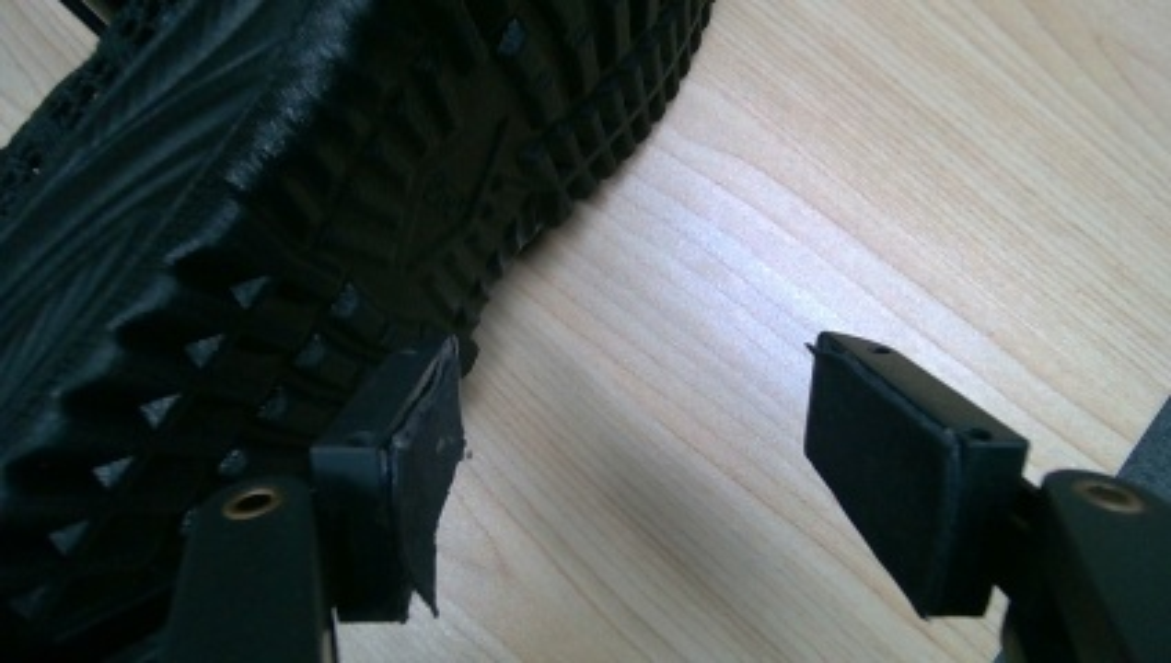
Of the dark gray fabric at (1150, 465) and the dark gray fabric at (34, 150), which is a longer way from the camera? the dark gray fabric at (1150, 465)
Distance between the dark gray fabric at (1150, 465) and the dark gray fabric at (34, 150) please 9.7 inches
